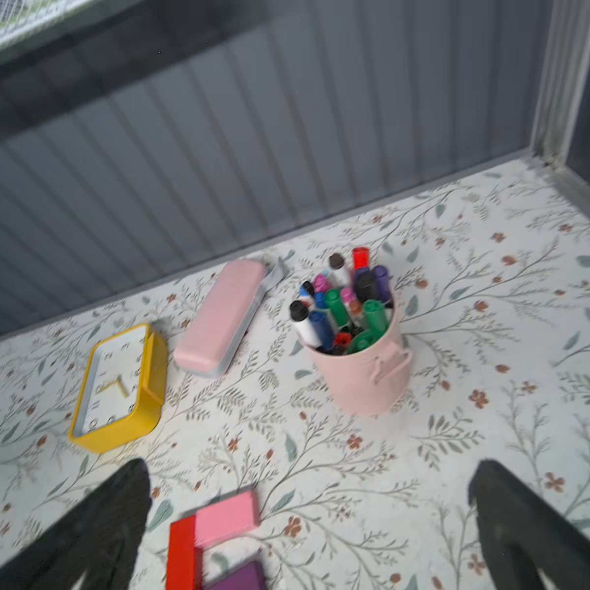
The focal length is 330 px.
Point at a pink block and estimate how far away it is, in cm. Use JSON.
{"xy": [227, 519], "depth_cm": 31.6}
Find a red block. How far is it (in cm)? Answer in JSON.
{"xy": [184, 558], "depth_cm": 30.7}
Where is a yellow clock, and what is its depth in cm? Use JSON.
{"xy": [119, 406], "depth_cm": 42.7}
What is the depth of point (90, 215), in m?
0.545
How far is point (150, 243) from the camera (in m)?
0.595
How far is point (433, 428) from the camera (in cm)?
32.7
